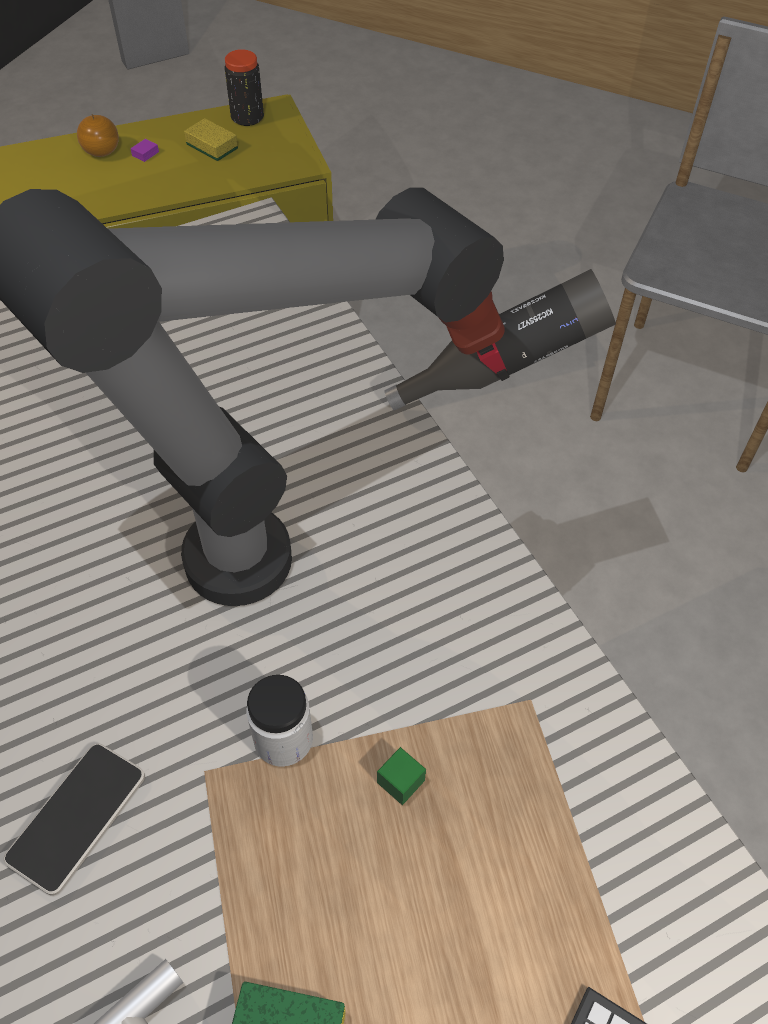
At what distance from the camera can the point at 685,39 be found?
315.3cm

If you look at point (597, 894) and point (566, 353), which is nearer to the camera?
point (597, 894)

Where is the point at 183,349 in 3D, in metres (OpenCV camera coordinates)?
(-0.282, -0.228, 1.363)

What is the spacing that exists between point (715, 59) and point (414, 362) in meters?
1.00

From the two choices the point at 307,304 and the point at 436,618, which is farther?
the point at 436,618

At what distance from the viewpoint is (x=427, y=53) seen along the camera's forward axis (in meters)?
3.54

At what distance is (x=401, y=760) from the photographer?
3.196 ft

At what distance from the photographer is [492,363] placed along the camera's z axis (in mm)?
1154

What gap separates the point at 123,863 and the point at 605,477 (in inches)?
66.95

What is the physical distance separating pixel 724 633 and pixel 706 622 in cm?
4.4

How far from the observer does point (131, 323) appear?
0.73 meters

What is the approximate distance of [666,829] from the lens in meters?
0.97

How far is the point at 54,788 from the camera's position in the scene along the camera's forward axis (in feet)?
3.25

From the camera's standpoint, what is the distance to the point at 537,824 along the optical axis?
97.2 cm

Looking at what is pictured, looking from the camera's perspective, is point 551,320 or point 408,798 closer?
point 408,798

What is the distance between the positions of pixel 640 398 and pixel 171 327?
151.2 cm

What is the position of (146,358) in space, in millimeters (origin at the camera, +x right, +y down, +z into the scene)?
(-193, -125, 786)
